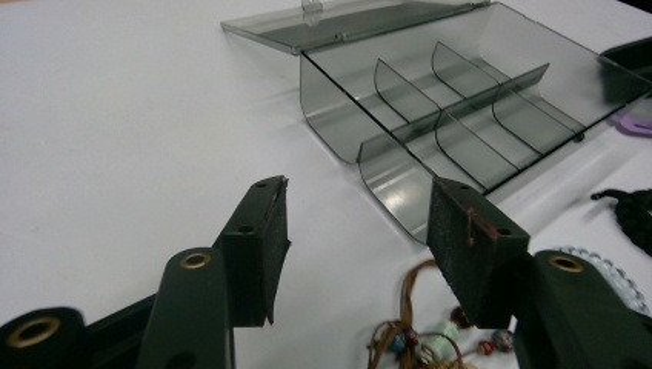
**How far does the point at (214,109) lie from the point of view of this shot?
(A) 334 mm
(B) 213 mm
(C) 525 mm**
(B)

**How far does the point at (188,245) lie from the point of view of this shot?
(A) 324 mm
(B) 153 mm**
(B)

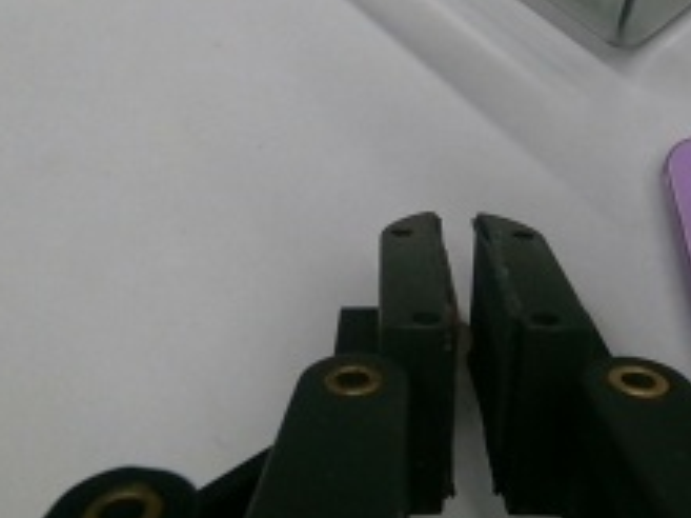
**How far does the point at (23,203) lie from the point of view of this shot?
(A) 134 mm
(B) 84 mm**
(A)

**How far does the point at (601,203) lie from the point of view of this shot?
(A) 581 mm
(B) 342 mm
(C) 118 mm
(D) 201 mm**
(C)

